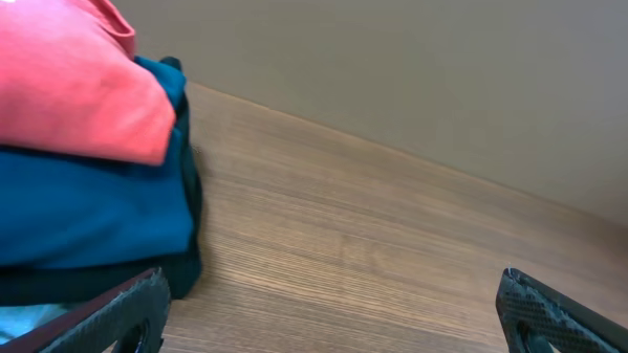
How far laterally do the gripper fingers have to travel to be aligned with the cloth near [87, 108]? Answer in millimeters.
Left: 129 millimeters
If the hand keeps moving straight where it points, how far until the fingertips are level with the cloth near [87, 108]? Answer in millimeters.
About 100 millimeters
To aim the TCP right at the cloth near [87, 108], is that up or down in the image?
Up
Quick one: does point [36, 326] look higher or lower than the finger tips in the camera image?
Lower
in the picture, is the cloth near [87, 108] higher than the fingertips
Yes
